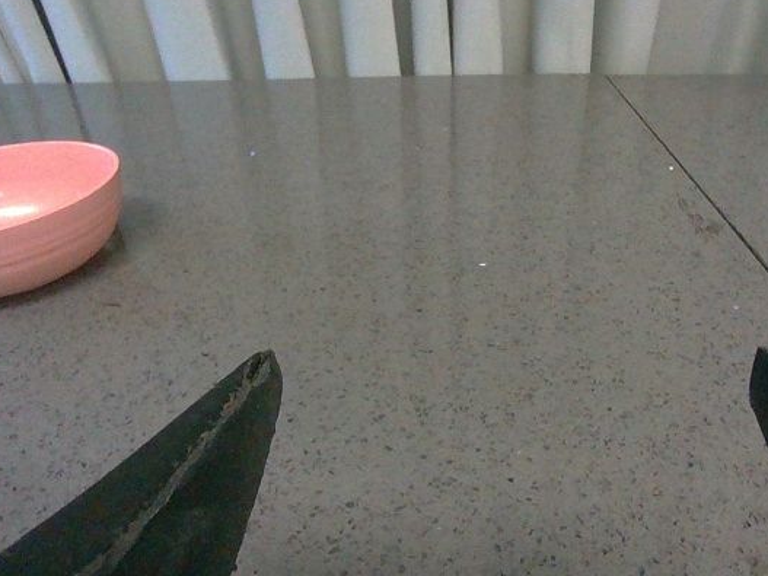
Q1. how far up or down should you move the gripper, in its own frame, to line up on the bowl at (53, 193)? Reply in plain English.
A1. Go 0.102 meters down.

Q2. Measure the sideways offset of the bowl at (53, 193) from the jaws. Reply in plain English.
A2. Estimate: 0.278 meters left.

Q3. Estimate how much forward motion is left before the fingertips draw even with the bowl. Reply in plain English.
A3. Something like 0.273 meters.

